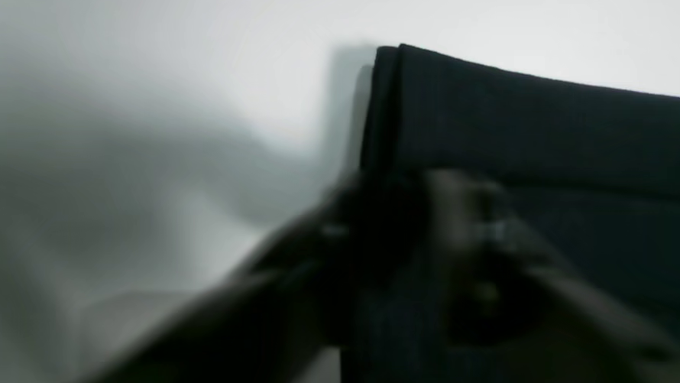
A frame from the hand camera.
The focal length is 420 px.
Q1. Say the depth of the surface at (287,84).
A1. That's 7.9 inches.

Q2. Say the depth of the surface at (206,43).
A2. That's 8.1 inches.

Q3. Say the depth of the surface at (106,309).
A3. That's 8.3 inches.

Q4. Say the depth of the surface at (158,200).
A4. That's 8.2 inches.

